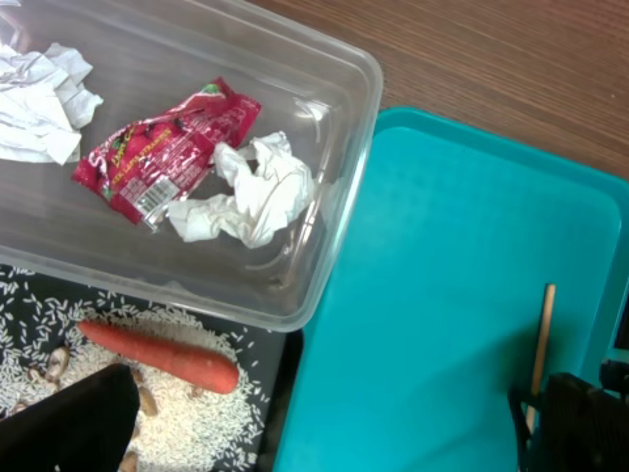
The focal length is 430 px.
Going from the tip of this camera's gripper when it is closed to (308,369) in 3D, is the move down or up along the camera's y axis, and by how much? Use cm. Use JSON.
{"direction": "down", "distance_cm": 8.3}

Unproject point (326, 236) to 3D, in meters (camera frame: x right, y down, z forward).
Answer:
(0.008, 0.000, 0.274)

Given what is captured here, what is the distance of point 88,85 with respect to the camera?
34.0cm

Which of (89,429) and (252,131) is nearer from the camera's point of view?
(89,429)

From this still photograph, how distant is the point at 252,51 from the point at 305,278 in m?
0.185

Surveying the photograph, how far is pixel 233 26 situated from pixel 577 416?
0.299 meters

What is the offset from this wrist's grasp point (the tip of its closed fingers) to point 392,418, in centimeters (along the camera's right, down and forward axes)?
(6.8, 13.6, 29.5)

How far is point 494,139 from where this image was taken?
369 mm

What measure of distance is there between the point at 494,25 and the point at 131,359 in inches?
16.96

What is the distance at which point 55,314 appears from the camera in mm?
348

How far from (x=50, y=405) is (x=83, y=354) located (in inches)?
12.54

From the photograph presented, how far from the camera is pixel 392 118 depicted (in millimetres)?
363

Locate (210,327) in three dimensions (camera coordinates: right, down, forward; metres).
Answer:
(-0.087, 0.077, 0.363)

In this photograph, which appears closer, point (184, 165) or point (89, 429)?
point (89, 429)

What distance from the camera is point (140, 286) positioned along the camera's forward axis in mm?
263

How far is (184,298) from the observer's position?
0.869 feet

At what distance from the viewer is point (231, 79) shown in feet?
1.147

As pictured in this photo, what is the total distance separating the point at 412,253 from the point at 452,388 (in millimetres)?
136

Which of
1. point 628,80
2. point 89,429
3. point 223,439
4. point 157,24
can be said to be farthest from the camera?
point 628,80

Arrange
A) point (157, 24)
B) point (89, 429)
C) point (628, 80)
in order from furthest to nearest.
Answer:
1. point (628, 80)
2. point (157, 24)
3. point (89, 429)

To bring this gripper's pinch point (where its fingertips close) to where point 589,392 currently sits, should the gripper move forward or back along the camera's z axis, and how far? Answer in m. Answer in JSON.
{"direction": "back", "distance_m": 0.018}

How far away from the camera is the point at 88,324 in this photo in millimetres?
346

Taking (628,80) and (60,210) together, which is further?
(628,80)

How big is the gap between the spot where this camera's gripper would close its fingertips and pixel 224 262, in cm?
27.8

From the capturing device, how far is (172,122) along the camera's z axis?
12.82 inches

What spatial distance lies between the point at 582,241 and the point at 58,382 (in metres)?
0.484

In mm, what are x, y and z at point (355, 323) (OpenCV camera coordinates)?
(38, 78, 381)
